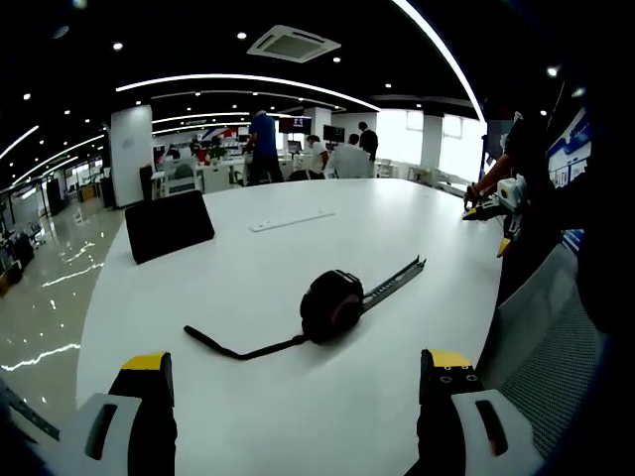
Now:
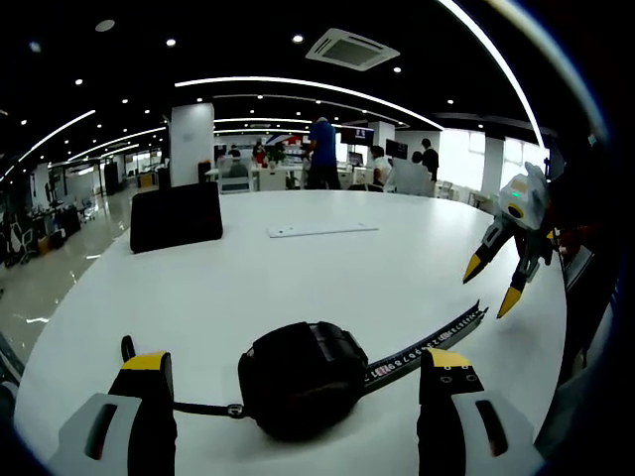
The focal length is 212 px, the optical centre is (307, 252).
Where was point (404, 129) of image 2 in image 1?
[340, 112]
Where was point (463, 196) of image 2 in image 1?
[403, 171]
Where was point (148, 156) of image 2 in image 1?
[87, 167]
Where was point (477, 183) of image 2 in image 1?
[416, 158]
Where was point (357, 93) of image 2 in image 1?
[296, 83]
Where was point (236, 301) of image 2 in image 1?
[257, 280]
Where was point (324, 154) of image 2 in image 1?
[265, 145]
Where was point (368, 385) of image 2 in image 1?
[363, 306]
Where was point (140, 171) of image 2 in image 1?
[80, 184]
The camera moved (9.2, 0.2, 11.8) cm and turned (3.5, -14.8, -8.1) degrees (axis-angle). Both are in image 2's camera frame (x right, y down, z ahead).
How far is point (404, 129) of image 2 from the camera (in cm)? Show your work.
Same point in image 1: (340, 112)
Lens distortion: too large to triangulate
Depth ≈ 591.5 cm
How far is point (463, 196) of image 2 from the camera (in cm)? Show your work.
Same point in image 1: (403, 171)
Lens distortion: too large to triangulate
Depth ≈ 440.3 cm
